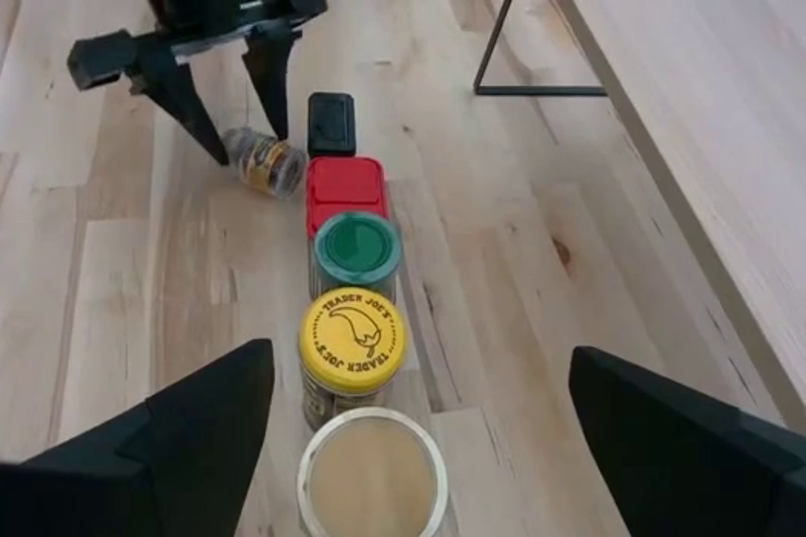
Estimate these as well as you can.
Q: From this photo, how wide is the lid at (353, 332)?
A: 4.6 cm.
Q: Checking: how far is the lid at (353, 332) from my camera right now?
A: 22.1 cm.
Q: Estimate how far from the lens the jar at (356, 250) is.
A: 24.9 cm.
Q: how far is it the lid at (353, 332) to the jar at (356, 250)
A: 4.7 cm.
